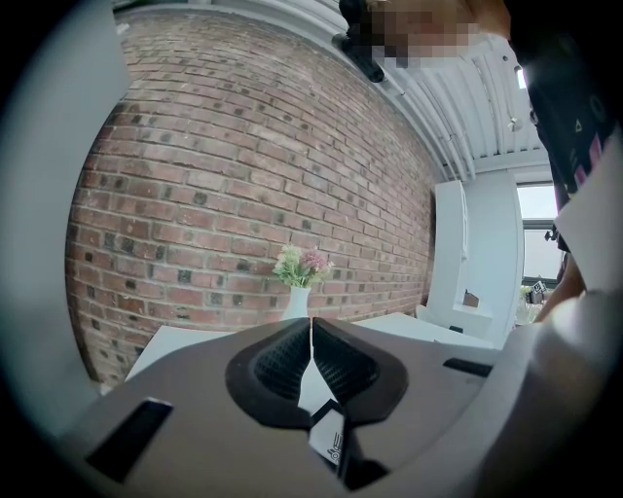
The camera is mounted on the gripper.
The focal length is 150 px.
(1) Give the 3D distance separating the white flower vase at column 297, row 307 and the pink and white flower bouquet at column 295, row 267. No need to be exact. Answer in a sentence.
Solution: distance from the white flower vase at column 297, row 307 to the pink and white flower bouquet at column 295, row 267 is roughly 5 inches
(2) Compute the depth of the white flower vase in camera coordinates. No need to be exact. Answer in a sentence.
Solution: In camera coordinates, the white flower vase has a depth of 16 inches.
